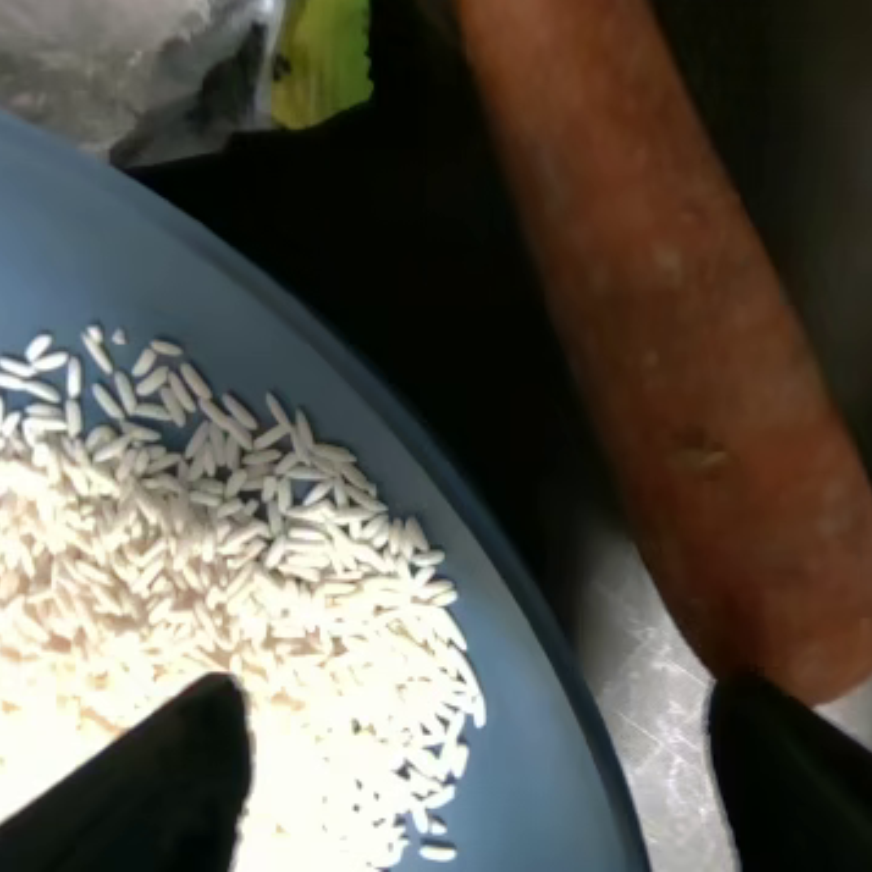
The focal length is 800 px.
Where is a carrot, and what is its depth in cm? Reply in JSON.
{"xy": [729, 448], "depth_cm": 8.6}
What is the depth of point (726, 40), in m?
0.102
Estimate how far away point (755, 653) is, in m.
0.092
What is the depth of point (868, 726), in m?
0.118
